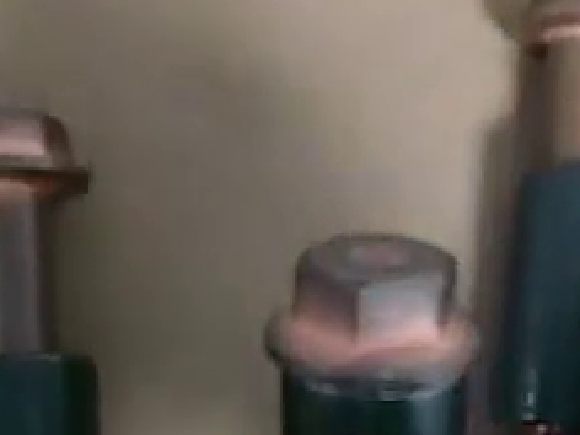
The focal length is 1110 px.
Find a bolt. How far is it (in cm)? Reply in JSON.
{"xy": [6, 163], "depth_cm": 14.1}
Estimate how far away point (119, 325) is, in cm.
15.7
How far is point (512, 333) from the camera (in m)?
0.149
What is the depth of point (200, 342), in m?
0.157
